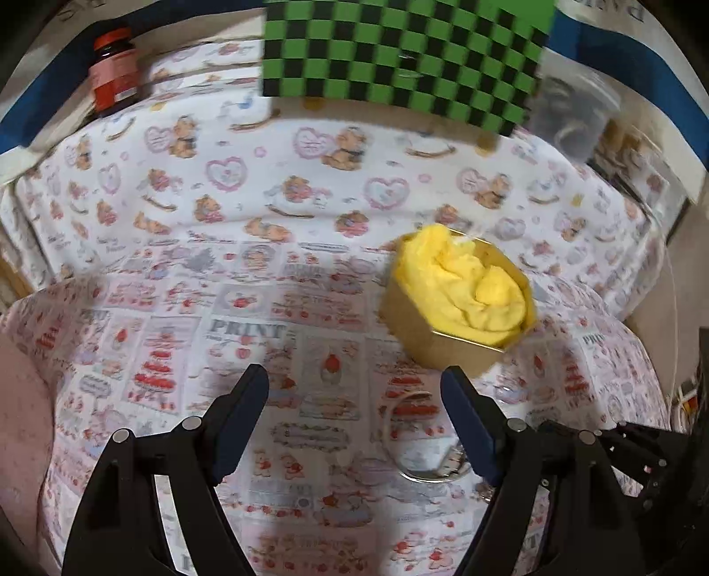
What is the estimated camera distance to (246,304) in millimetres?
192

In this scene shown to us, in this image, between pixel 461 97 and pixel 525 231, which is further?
pixel 525 231

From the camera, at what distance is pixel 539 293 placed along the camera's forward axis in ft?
0.829

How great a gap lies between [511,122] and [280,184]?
0.181 m

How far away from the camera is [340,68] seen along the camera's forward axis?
116mm

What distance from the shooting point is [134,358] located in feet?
0.490

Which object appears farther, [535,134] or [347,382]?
[535,134]

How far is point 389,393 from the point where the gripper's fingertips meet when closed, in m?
0.051

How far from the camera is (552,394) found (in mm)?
172

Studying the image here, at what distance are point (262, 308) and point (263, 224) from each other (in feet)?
0.277

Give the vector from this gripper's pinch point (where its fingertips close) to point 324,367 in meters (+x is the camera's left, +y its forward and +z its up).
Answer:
(0.018, 0.040, -0.011)

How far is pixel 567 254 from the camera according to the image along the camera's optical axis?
0.259 meters

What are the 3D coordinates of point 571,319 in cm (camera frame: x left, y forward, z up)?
(-24.4, 23.1, -2.7)

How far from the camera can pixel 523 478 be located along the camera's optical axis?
0.152 ft

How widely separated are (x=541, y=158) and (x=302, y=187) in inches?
8.24

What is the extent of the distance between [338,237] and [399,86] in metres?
0.145

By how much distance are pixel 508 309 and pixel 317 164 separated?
0.618 ft

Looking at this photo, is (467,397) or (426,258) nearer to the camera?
(467,397)

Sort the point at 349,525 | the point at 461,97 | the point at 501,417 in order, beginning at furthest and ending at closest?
the point at 461,97
the point at 349,525
the point at 501,417

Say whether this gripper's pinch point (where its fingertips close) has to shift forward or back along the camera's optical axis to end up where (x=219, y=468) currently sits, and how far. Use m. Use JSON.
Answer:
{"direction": "back", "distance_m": 0.076}

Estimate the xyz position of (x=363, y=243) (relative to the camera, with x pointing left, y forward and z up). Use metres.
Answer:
(-0.010, 0.252, 0.049)

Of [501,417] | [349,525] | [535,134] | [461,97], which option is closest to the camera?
[501,417]

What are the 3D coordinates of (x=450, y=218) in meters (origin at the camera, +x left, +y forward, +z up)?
(-0.089, 0.230, 0.071)

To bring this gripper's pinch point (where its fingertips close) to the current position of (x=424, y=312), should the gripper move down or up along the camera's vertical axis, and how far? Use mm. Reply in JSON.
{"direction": "up", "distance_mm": 24}

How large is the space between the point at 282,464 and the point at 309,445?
0.020m

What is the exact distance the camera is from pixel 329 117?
15.9cm

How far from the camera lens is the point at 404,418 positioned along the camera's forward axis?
0.156 meters
